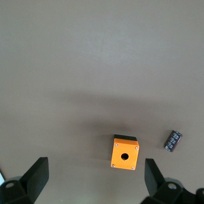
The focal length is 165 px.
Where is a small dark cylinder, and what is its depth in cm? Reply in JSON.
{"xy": [173, 141], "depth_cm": 49.8}
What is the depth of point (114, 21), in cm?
45.6
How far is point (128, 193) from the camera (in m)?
0.57
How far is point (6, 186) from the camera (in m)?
0.11
